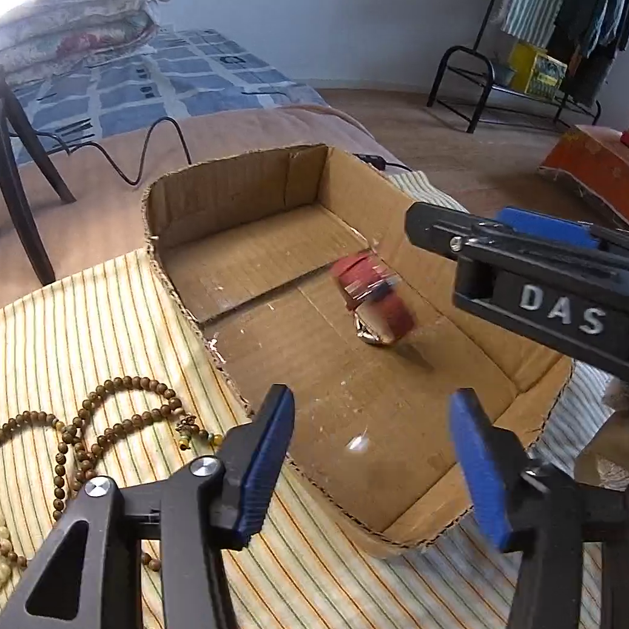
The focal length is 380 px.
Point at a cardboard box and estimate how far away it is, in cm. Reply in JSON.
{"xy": [247, 233], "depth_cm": 28.3}
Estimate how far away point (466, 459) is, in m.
0.097
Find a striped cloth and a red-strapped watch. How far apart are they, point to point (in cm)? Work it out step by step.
Striped cloth: pixel (332, 619), depth ≈ 13.1 cm
Red-strapped watch: pixel (383, 318), depth ≈ 20.4 cm
Difference in the image plane ≈ 14.6 cm
Depth difference = 20.4 - 13.1 = 7.3 cm
Total distance = √(difference in the image plane² + depth difference²) = √(14.6² + 7.3²) = 16.3 cm
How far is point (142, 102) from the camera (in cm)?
48.5
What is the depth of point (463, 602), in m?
0.147
